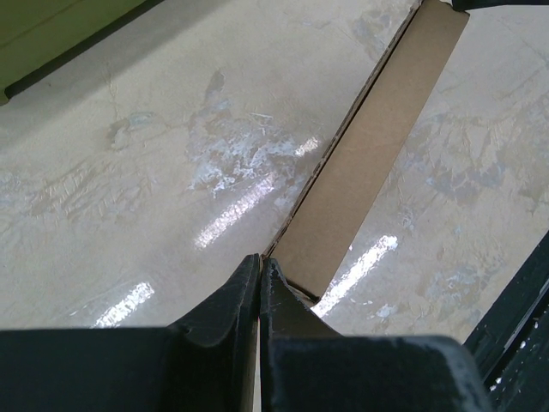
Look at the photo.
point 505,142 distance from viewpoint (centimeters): 35
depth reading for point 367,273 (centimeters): 30
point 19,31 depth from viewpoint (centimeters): 23
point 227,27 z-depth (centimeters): 32
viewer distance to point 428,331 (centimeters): 30
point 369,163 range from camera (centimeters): 17
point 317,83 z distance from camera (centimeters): 33
